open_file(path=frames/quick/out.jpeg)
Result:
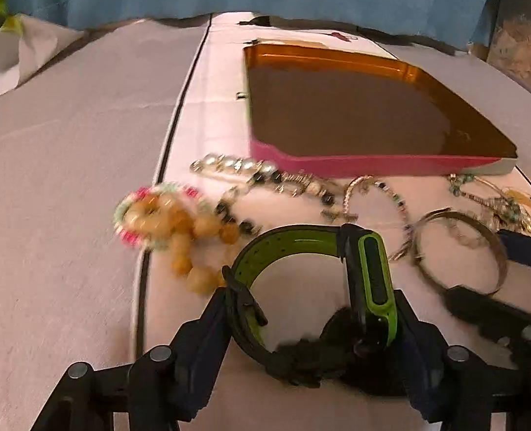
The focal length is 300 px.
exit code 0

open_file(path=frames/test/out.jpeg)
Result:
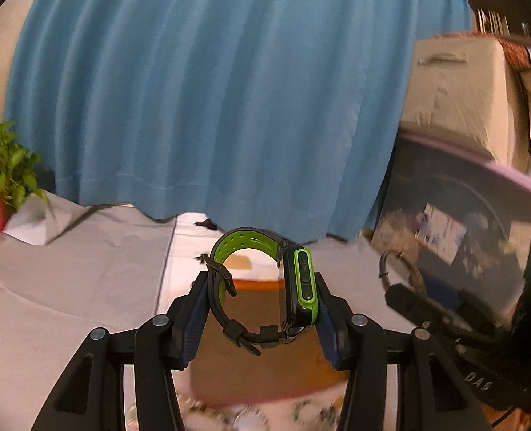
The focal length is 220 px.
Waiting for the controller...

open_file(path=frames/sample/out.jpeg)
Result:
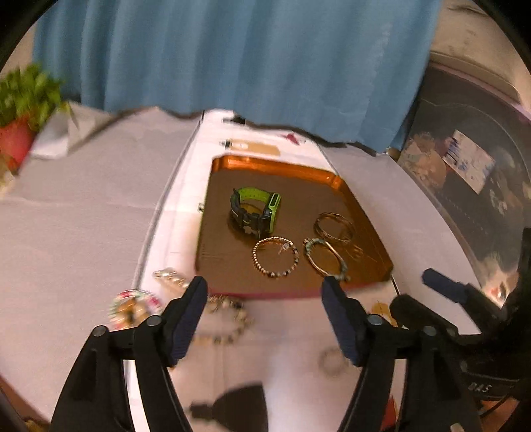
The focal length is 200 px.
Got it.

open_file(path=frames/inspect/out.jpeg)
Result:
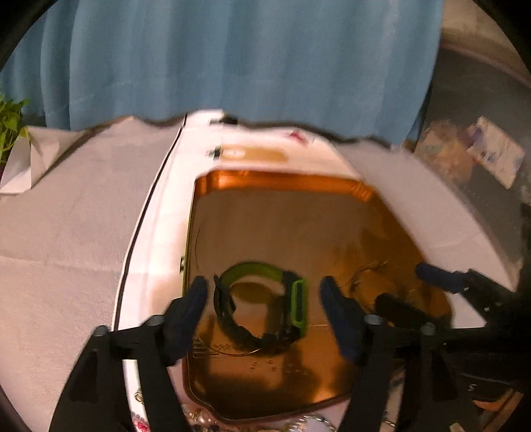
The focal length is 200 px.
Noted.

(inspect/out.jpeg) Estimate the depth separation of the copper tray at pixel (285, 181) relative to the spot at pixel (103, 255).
0.114 m
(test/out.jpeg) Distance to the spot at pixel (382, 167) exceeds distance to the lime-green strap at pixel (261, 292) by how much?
0.166 m
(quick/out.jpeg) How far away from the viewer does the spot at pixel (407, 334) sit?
0.078 m
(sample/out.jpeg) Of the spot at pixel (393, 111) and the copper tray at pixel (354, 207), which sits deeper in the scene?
the spot at pixel (393, 111)
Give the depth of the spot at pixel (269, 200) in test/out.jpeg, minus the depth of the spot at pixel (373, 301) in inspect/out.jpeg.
0.435 m
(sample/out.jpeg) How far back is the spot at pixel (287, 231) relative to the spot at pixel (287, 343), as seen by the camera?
0.104 m
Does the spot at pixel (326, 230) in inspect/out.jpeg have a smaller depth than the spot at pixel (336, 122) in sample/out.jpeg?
yes
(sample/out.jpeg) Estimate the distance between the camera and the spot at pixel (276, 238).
0.254 m
